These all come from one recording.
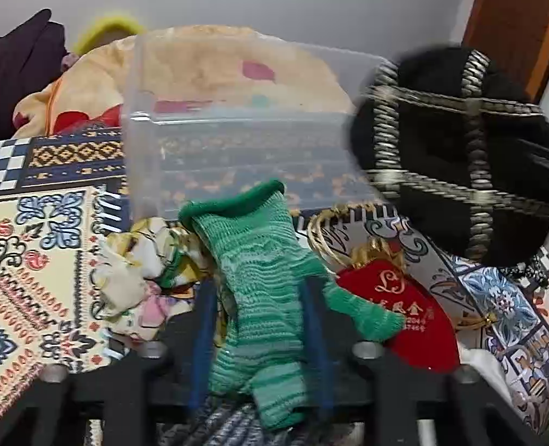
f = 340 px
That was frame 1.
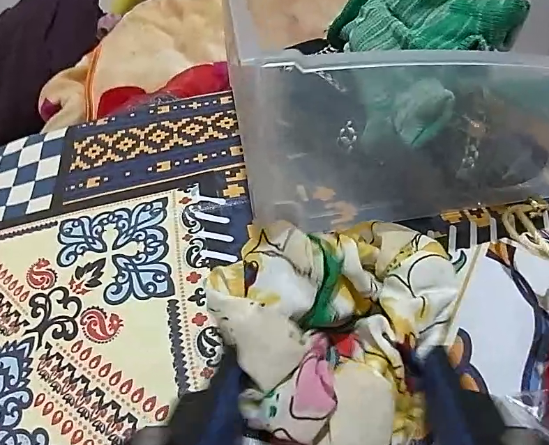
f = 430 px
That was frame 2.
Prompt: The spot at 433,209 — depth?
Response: Maybe 6.4 inches.

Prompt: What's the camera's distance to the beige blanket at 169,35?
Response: The beige blanket at 169,35 sits about 25.6 inches away.

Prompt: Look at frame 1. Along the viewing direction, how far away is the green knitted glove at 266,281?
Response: Somewhere near 4.7 inches.

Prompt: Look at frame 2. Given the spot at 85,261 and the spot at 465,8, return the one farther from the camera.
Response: The spot at 85,261 is more distant.

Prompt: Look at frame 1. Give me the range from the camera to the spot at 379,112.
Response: Around 6.0 inches.

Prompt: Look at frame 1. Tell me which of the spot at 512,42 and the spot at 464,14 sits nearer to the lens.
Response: The spot at 512,42 is closer.

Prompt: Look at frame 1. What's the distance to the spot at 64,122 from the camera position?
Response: About 19.6 inches.

